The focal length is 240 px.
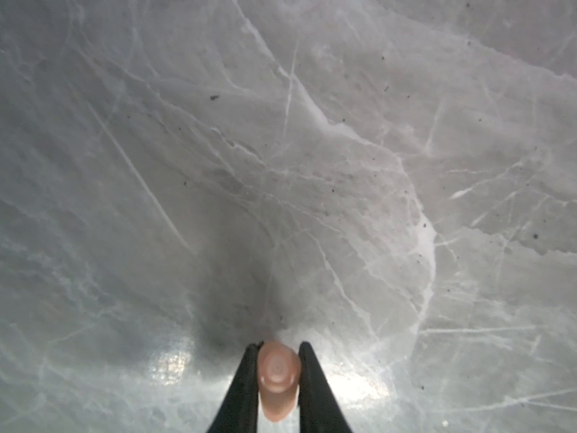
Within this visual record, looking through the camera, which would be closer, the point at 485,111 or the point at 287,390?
the point at 287,390

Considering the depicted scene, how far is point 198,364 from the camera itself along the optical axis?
0.103m

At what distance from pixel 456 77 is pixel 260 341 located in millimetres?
144

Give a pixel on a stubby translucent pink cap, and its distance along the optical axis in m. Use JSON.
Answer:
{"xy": [277, 374], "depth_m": 0.081}

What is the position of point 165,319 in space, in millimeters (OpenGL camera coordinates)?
(-52, -41, -101)

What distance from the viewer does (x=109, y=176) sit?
0.313 ft

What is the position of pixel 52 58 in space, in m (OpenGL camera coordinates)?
(-0.091, 0.057, -0.091)

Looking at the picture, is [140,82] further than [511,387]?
No

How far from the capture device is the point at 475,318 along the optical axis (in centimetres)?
12.1

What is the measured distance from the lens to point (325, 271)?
0.110 metres

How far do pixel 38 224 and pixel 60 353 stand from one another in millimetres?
50

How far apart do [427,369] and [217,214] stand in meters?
0.121

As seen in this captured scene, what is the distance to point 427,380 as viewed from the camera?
4.67 inches

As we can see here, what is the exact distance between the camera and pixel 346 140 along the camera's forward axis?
0.109 metres

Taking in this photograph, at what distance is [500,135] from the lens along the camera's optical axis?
0.391ft

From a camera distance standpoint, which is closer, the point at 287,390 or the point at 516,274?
the point at 287,390

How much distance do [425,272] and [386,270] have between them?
20 mm

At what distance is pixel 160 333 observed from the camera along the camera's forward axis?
0.101 metres
